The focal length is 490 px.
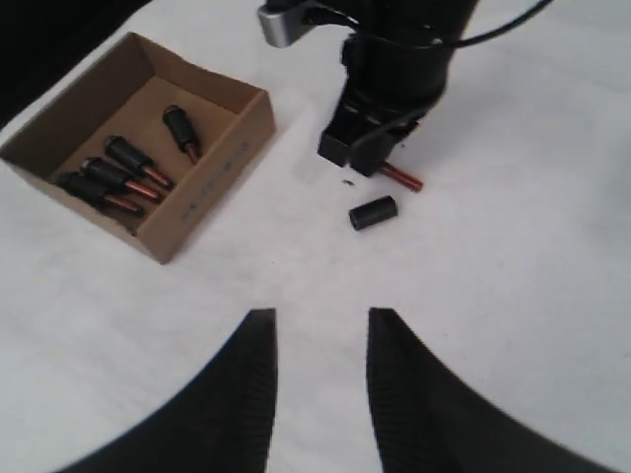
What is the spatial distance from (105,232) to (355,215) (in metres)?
0.20

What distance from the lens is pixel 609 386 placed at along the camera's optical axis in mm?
303

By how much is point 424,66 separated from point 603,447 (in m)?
0.24

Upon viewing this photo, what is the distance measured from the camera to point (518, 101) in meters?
0.42

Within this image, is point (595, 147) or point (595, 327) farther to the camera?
point (595, 147)

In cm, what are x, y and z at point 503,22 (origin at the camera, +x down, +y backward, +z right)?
(-18.3, -46.5, 17.7)

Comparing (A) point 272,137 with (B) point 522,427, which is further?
(A) point 272,137

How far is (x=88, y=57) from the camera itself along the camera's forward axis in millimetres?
481

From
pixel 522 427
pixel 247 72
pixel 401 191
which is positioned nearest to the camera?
pixel 522 427

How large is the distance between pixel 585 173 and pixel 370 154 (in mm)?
175

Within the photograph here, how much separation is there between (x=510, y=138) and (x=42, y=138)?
0.38m

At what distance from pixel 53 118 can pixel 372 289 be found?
286mm

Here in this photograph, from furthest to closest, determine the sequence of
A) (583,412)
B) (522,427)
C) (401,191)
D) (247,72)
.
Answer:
(247,72), (401,191), (583,412), (522,427)

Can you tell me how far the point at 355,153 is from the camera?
0.33m

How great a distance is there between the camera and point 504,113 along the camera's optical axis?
1.356 feet

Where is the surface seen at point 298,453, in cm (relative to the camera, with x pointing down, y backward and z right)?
(14.5, -29.7, -1.1)

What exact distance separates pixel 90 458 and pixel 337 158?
0.26 metres

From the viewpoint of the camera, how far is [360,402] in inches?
12.16

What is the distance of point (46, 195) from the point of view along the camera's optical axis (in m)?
0.40

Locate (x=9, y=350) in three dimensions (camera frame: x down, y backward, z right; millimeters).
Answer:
(94, -341, -213)

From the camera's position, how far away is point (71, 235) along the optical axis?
38.3 centimetres

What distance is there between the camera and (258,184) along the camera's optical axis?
395mm
